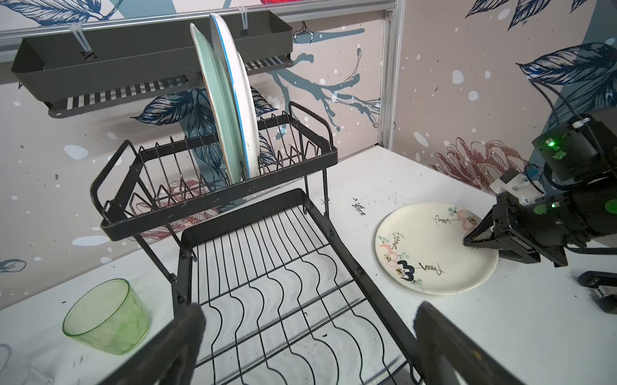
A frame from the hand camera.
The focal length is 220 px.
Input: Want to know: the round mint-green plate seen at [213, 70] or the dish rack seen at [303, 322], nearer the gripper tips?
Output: Go with the round mint-green plate.
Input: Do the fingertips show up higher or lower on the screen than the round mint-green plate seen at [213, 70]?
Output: In the camera image, the fingertips appear lower than the round mint-green plate seen at [213, 70].
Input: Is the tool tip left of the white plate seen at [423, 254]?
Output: yep
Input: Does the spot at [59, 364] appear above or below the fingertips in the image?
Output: The spot at [59, 364] appears below the fingertips in the image.
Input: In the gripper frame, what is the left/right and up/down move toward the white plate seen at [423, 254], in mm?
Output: It's 231 mm right and 212 mm down in the gripper's frame.
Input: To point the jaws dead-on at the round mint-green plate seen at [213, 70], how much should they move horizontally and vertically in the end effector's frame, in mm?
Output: Shift 86 mm left and 89 mm up.
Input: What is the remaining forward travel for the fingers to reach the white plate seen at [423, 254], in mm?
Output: About 261 mm, forward only.
